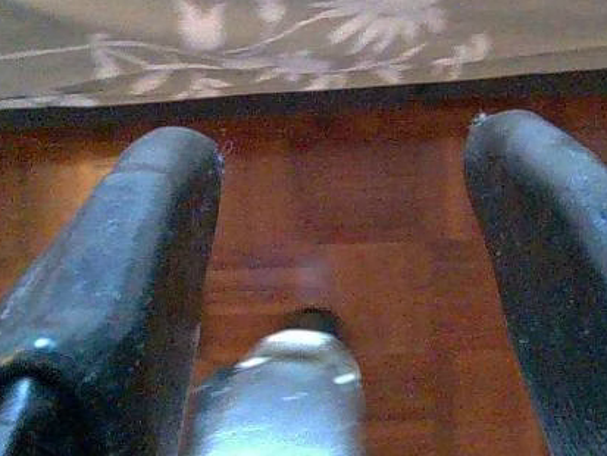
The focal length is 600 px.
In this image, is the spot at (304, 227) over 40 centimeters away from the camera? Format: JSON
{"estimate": true}
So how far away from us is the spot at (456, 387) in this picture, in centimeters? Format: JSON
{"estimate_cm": 71.1}
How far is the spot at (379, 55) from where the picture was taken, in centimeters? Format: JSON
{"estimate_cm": 48.9}
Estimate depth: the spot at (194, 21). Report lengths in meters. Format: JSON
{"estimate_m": 0.413}
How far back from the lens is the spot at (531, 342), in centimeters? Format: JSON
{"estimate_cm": 7.6}
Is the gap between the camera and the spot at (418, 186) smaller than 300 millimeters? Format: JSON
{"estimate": false}
